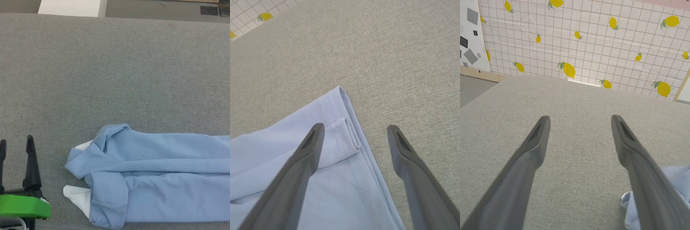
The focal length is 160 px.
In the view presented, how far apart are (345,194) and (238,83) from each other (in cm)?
26.0

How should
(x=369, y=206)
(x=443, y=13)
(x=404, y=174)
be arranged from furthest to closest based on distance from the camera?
(x=443, y=13) > (x=369, y=206) > (x=404, y=174)

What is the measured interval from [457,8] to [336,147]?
8.47 inches

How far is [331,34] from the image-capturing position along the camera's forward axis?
239mm

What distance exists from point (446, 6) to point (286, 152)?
10.14 inches

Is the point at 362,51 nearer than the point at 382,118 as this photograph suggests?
No

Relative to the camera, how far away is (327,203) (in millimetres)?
157

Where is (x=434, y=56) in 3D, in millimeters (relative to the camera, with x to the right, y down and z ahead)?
(96, -62, 169)

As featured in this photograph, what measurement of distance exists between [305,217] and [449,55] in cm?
22.2

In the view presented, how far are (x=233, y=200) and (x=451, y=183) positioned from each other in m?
0.233

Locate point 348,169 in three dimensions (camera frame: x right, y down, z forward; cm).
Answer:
(0.3, 5.4, 15.8)

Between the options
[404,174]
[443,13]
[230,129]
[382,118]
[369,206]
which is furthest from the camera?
[230,129]

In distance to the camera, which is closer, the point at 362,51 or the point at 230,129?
the point at 362,51

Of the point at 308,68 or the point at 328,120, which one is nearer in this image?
the point at 328,120

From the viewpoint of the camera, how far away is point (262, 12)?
2.525 feet

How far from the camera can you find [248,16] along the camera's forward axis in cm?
77.7

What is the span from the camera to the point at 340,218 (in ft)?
0.488

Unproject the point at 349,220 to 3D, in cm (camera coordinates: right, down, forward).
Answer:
(0.4, 9.5, 14.5)

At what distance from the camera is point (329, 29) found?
24.5 cm

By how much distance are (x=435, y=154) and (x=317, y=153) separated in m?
0.109

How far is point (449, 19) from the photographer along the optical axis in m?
0.180

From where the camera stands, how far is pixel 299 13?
30.4 cm

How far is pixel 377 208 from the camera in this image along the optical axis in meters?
0.139
